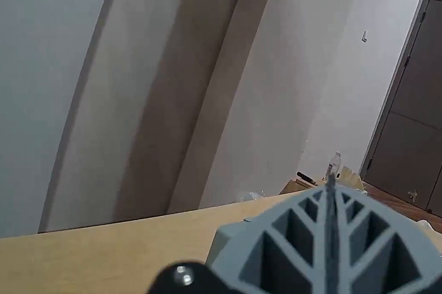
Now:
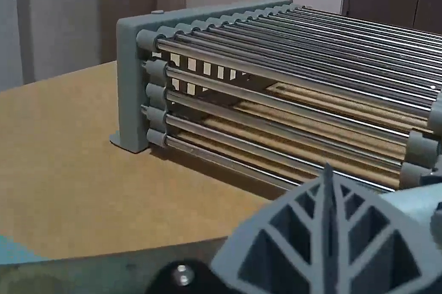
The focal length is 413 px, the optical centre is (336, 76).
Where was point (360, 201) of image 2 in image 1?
on the gripper
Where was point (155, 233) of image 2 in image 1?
out of view
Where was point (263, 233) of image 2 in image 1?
on the gripper
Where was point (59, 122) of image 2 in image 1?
[124, 284]
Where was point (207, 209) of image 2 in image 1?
out of view
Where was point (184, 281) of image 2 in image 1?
on the gripper
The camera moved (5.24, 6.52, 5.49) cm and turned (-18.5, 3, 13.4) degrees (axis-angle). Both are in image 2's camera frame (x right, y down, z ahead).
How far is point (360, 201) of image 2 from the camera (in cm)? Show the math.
Same point in image 1: it moves with the camera, so can't triangulate
Depth: about 9.7 cm
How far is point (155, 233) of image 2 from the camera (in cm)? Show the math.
Same point in image 1: out of view, so can't triangulate
Depth: about 20.5 cm
